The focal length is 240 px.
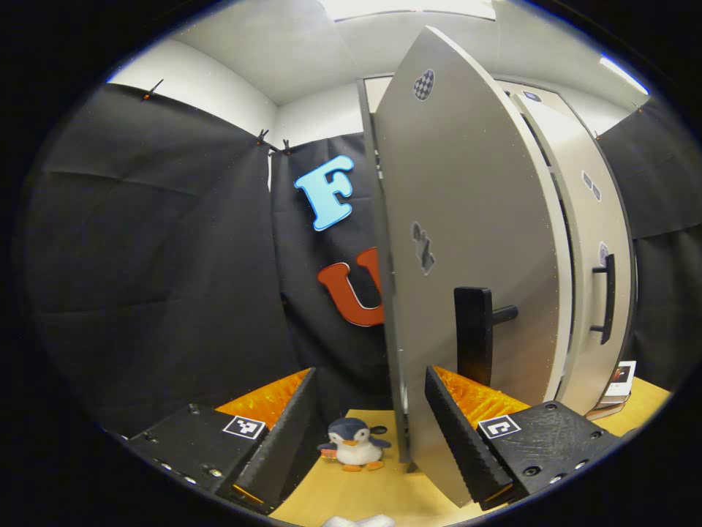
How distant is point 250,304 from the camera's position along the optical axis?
78.3 centimetres

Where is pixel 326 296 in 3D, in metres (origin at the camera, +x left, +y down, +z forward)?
(0.100, 0.150, 0.935)

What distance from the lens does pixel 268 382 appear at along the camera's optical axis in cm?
75.9

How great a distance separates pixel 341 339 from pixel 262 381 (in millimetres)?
379

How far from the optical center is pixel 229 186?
733 mm

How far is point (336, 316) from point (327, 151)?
80.7 centimetres

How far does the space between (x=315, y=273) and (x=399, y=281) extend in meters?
0.660

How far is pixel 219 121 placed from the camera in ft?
2.019

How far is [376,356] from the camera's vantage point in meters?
0.899

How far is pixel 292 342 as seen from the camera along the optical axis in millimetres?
957

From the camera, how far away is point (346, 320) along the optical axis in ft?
3.022

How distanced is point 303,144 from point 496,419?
1183mm

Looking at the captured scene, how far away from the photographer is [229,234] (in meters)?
0.736

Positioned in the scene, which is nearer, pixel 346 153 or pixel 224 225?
pixel 224 225

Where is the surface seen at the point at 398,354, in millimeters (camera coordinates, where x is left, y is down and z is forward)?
(-69, 157, 329)

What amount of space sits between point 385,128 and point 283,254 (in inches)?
29.77

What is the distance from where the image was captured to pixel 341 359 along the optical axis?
0.928 metres

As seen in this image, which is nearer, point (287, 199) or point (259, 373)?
point (259, 373)

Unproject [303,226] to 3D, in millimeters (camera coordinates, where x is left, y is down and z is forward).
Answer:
(196, -171, 951)

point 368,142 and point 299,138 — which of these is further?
point 299,138

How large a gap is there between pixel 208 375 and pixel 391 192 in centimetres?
76.0

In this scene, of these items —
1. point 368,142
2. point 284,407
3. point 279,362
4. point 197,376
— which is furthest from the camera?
point 279,362

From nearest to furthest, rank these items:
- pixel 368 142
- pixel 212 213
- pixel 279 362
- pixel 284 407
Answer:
pixel 284 407 < pixel 368 142 < pixel 212 213 < pixel 279 362
